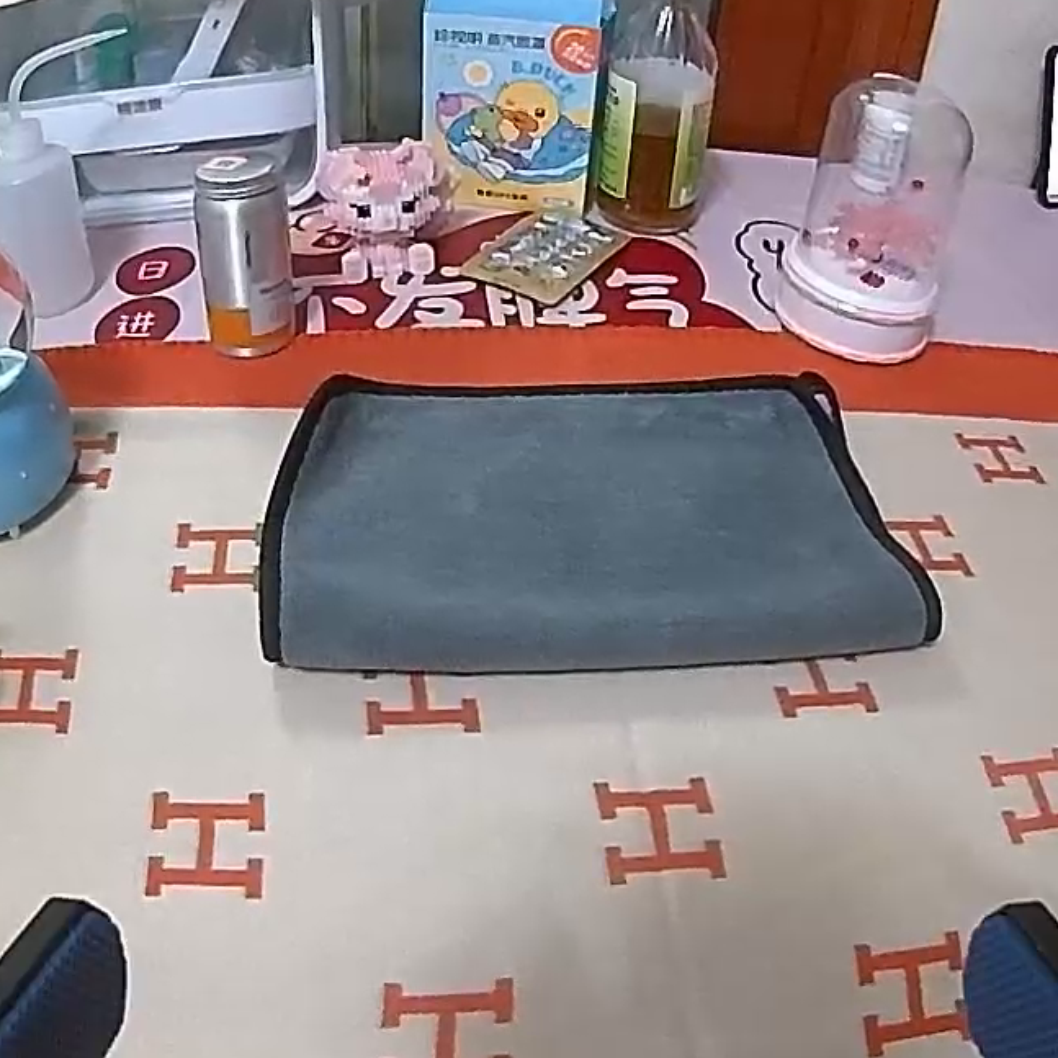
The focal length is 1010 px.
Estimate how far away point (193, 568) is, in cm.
45.2
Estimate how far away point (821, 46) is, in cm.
75.2
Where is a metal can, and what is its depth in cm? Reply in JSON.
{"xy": [244, 244], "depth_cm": 50.5}
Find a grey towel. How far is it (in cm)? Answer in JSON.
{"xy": [681, 525], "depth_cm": 47.3}
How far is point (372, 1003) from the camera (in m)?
0.330
